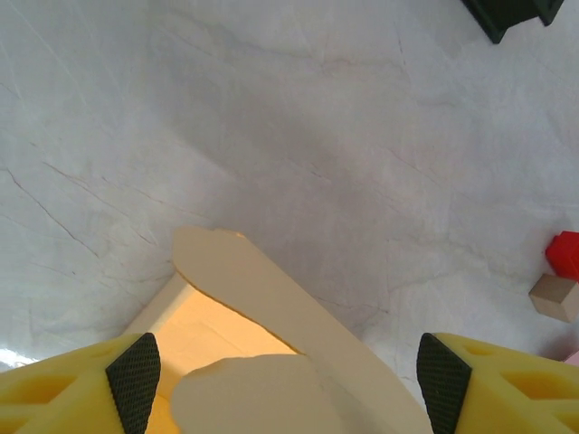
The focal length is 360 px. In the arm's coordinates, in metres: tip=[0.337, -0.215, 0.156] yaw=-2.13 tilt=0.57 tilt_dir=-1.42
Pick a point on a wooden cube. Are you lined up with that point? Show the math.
Wooden cube: at (554, 294)
Spot straight below the gripper: (187, 257)
Gap right in the picture ≈ 0.333 m
Gap up in the picture ≈ -0.061 m
Picture right, in the arm's axes = (cos(yaw), sin(yaw)) = (cos(-2.13), sin(-2.13)) = (-0.531, -0.848)
Picture up, in the arm's axes = (-sin(yaw), cos(yaw)) = (0.848, -0.531)
Move = gap right × picture right + gap up × picture up = 0.333 × (-0.531, -0.848) + (-0.061) × (0.848, -0.531) = (-0.229, -0.250) m
Target = tip + move = (0.337, -0.215) + (-0.229, -0.250) = (0.108, -0.465) m
Distance to move = √((-0.229)² + (-0.250)²) = 0.339 m
Lined up (within 0.02 m)? 0.339 ≥ 0.02, so no
